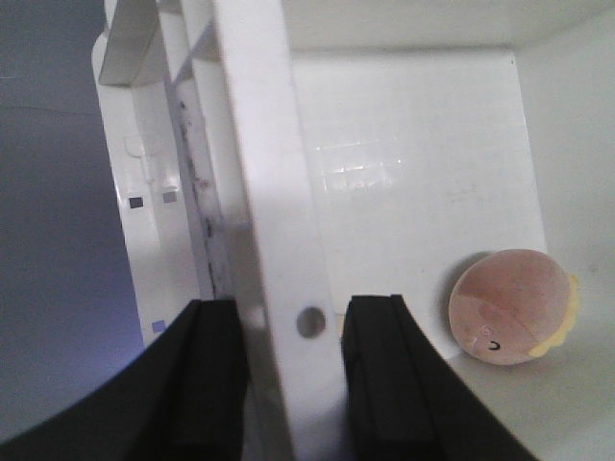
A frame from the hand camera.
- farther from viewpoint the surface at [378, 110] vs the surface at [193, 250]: The surface at [378, 110].
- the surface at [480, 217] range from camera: 411 mm.
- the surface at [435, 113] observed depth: 401 mm.
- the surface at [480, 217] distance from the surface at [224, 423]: 380 mm.
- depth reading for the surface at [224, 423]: 71 mm.
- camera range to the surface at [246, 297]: 93 mm.
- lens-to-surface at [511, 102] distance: 432 mm.
